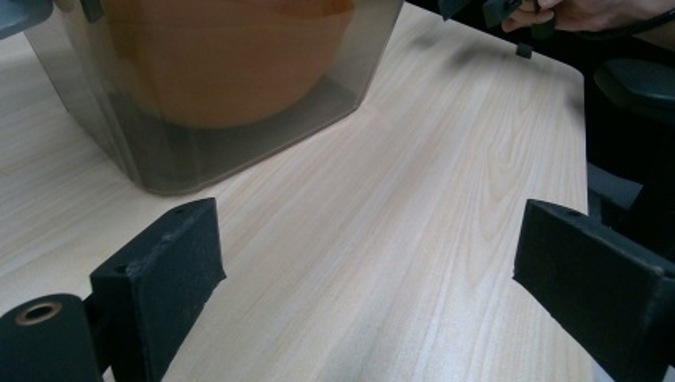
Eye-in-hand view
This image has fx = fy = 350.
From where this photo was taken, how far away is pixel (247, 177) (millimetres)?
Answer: about 221 millimetres
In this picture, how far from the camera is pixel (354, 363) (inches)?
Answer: about 6.2 inches
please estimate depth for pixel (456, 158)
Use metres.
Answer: about 0.277 metres
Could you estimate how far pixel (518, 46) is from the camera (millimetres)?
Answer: about 471 millimetres
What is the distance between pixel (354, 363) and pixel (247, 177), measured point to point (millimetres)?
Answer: about 127 millimetres
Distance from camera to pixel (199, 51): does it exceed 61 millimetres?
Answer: yes
